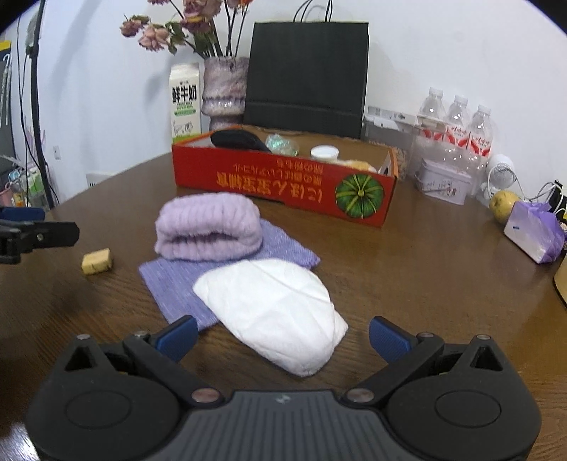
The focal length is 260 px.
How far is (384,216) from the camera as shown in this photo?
0.30 m

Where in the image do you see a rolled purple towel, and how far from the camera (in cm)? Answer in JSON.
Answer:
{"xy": [209, 227], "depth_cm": 20.6}

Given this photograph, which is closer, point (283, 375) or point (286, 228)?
point (283, 375)

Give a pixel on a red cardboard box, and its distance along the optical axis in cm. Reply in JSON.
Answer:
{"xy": [283, 184], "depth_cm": 33.0}

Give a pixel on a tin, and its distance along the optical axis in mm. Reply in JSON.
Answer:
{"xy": [442, 181], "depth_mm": 427}

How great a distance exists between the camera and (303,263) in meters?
0.23

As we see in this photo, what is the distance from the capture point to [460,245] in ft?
0.98

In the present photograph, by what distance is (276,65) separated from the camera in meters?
0.44

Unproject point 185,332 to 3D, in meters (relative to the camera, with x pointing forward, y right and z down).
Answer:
(0.113, -0.046, 0.036)

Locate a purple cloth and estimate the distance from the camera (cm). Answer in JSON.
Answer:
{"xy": [177, 283], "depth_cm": 20.4}

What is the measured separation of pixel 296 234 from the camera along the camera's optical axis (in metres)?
0.29

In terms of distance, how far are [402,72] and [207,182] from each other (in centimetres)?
49.5

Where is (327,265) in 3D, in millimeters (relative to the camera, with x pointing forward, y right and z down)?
(248, 41, 9)

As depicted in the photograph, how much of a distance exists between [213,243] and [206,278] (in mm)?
38

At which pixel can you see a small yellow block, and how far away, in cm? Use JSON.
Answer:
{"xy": [97, 261], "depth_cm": 20.9}

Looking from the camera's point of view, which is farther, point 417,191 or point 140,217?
point 417,191

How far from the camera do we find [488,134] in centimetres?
40.6

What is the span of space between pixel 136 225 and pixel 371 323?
291 millimetres

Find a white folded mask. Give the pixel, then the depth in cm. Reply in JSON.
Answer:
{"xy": [276, 308], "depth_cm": 17.6}

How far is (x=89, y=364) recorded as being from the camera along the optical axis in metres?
0.07

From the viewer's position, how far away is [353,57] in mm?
379

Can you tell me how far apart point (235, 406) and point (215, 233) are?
0.615 ft

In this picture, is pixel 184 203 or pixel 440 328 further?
pixel 184 203
